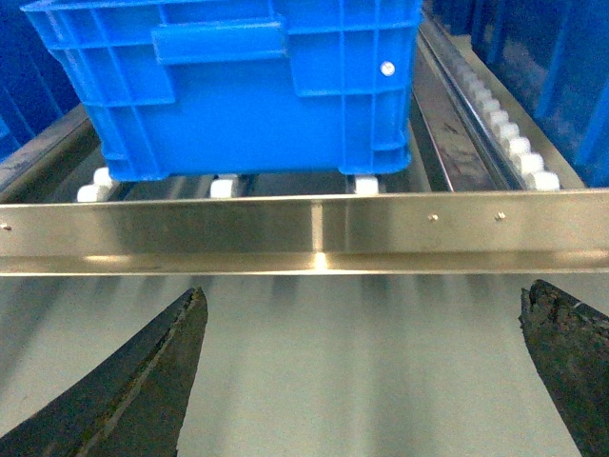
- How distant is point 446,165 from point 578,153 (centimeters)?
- 15.4 cm.
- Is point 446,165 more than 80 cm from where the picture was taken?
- Nope.
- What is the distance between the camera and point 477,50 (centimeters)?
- 70.4 cm.
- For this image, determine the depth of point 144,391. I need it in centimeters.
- 7.0 cm.
